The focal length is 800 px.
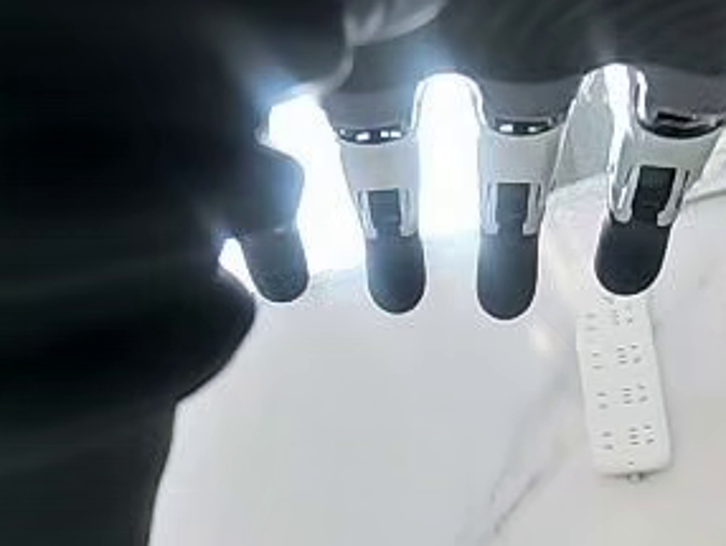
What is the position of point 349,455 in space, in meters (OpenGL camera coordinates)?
(-0.016, -0.202, -0.865)

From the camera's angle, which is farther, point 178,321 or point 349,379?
point 349,379

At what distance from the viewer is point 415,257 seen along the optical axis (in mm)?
171

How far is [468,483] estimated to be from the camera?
0.796 metres

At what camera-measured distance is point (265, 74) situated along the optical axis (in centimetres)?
6.7

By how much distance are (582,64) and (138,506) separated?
0.070m

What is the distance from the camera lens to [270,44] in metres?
0.065

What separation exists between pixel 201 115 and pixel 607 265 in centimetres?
13.1

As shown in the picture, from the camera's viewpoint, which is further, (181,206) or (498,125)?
(498,125)

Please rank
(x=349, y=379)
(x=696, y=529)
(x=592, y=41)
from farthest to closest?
(x=349, y=379), (x=696, y=529), (x=592, y=41)

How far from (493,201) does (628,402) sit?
0.638 metres

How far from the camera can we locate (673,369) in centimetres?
73.6

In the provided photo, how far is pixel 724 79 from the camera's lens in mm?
104

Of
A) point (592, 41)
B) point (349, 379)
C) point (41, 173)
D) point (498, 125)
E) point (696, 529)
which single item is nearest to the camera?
point (41, 173)

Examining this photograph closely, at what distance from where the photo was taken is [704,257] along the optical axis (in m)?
0.751

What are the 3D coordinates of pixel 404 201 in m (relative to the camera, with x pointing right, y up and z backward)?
(0.008, 0.013, -0.157)

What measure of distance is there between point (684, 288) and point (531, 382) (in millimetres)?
171

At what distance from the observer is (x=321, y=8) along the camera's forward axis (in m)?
0.068

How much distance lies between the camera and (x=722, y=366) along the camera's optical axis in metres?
0.718

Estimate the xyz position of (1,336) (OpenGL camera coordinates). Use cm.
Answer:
(-2.4, -0.5, -5.6)

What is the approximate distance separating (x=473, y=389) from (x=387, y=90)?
2.407 ft

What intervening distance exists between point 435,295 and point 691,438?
0.301 m

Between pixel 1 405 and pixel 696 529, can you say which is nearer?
pixel 1 405
